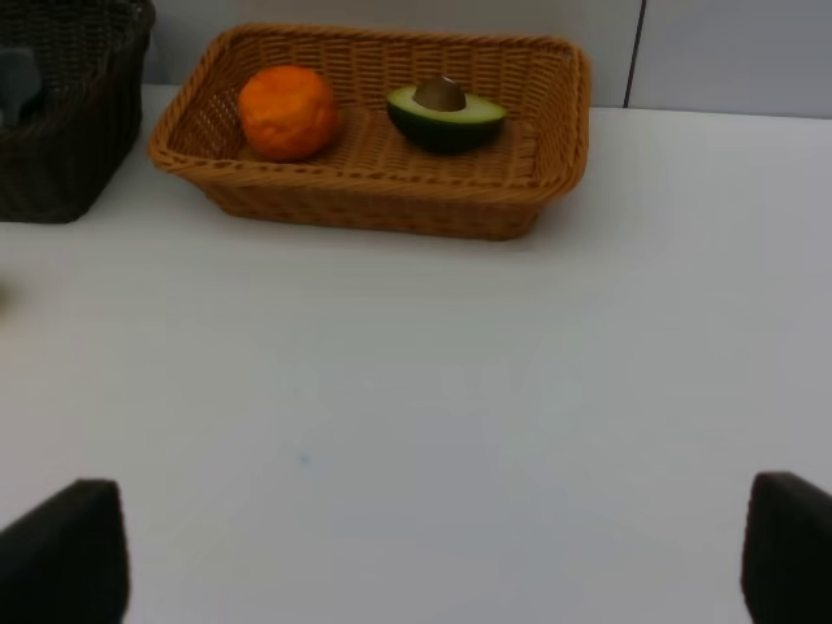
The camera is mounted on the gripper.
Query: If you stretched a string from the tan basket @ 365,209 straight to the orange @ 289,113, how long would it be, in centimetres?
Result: 9.6
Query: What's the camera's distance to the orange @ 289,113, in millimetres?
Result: 563
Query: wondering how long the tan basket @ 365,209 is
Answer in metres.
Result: 0.295
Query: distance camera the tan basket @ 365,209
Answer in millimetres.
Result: 536
